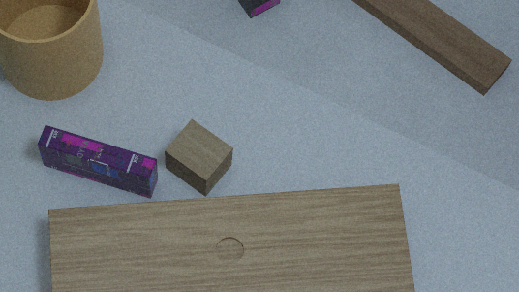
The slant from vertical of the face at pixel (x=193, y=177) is 1°.
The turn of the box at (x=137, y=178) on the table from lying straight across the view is 17°.
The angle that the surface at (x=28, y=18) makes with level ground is 0°.
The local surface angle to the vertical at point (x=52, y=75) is 1°.
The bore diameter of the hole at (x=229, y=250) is 1.7 cm.
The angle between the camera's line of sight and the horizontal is 67°.
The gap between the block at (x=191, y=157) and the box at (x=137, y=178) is 0.9 cm.
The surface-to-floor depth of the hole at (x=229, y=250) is 0.3 cm.
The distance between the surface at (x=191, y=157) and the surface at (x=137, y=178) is 3.6 cm.
